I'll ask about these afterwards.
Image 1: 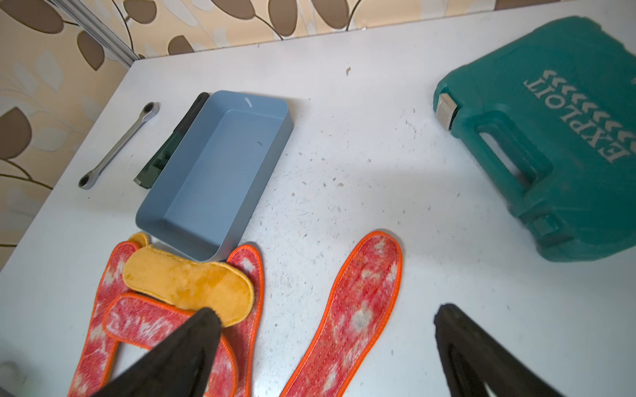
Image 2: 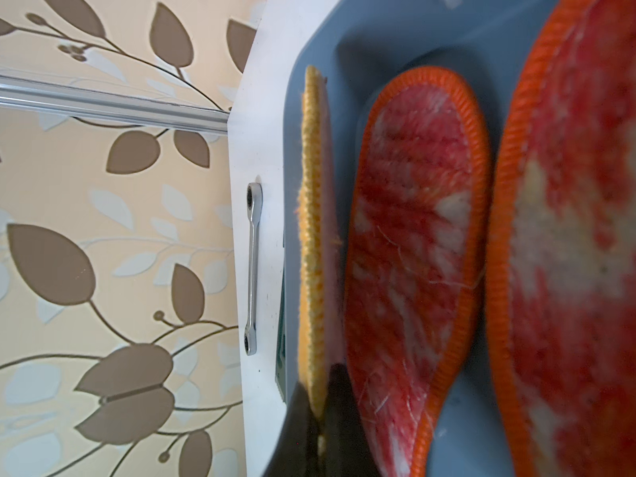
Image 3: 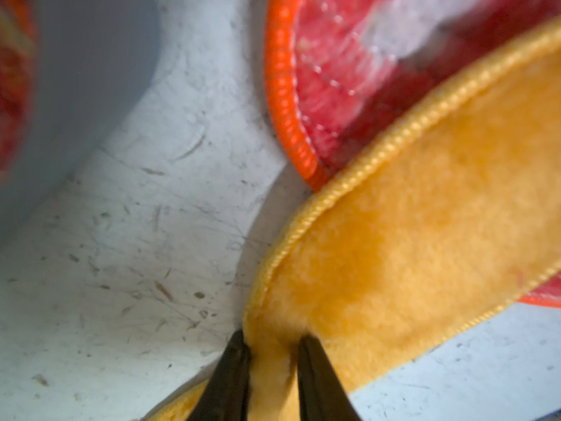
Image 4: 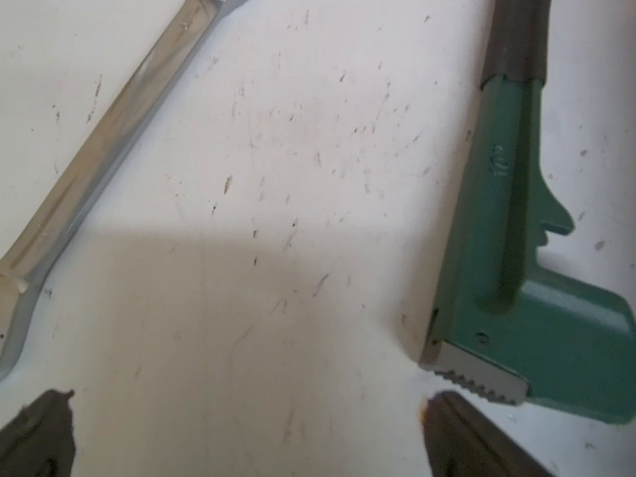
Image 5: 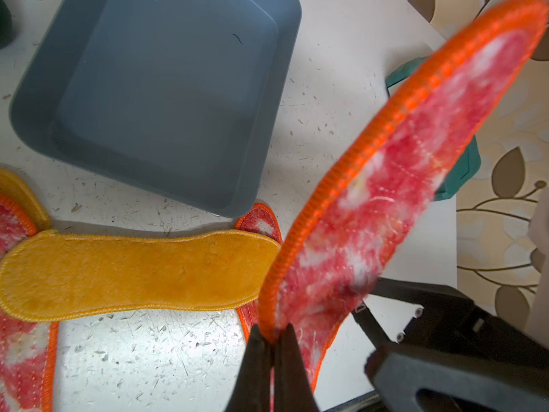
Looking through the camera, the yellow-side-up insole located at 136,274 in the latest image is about 201 mm away.
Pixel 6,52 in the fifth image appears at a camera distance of 175 mm.
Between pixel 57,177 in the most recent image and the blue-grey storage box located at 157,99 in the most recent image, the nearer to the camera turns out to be pixel 57,177 in the most recent image.
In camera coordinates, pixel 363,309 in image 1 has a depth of 260 mm.
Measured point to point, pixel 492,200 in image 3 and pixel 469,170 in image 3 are 12 mm apart.
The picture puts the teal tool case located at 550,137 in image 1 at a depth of 232 mm.
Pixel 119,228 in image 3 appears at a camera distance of 71 mm.
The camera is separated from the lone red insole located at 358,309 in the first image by 263 mm.
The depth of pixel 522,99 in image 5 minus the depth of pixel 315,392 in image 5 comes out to 225 mm.
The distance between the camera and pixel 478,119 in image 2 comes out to 80 mm.
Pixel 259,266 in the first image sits 319 mm from the camera.
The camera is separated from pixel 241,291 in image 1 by 300 mm.
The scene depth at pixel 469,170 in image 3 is 61 mm.
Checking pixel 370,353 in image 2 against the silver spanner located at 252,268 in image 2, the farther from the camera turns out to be the silver spanner located at 252,268 in image 2.
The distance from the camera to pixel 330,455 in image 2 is 63 mm.
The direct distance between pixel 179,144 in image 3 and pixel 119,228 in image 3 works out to 33 mm.
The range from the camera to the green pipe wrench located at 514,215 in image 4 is 151 mm.
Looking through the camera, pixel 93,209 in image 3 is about 67 mm away.
